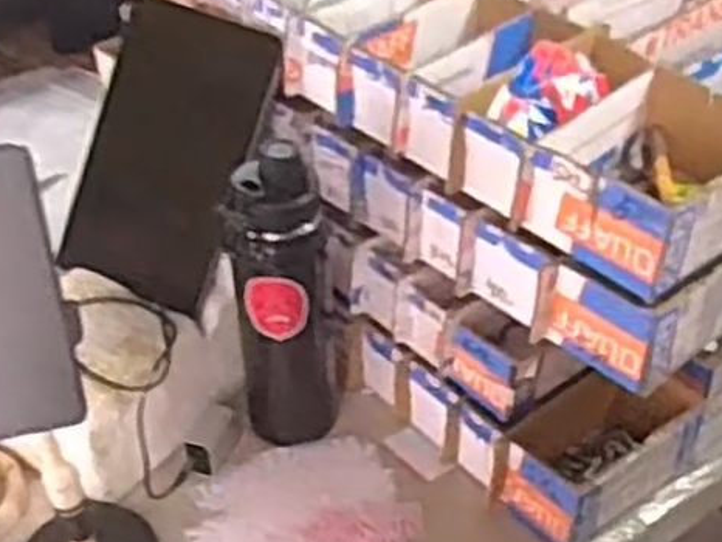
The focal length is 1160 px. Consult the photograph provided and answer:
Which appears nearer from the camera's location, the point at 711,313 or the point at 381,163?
the point at 711,313

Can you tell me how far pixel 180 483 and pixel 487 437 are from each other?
10.41 inches

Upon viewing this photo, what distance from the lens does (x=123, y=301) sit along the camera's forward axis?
1.008 meters

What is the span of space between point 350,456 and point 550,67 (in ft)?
1.220

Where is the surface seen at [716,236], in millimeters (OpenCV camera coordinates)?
(250, -24, 807)

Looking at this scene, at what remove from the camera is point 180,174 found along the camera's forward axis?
3.689ft

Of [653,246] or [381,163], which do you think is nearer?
[653,246]

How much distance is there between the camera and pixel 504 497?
95.1 cm

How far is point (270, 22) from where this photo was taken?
3.254 feet

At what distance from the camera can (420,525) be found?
948 mm

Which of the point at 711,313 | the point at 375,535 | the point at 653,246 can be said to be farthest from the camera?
the point at 375,535

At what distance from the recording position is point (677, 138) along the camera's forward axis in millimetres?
895

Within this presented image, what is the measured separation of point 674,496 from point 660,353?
0.733 ft

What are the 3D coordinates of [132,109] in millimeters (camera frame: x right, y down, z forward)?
(-208, -146, 1101)

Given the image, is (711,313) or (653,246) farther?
(711,313)

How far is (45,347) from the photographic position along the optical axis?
0.715 meters

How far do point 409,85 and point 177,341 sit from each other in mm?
294

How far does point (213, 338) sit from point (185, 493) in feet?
0.450

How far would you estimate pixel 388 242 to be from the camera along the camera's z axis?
0.987 meters

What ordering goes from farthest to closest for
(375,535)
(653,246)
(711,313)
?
(375,535) > (711,313) > (653,246)

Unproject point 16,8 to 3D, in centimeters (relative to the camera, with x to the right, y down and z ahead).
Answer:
(-47.9, -36.2, 170.5)

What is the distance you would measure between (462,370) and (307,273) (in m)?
0.151

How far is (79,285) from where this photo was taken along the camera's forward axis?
1048 mm
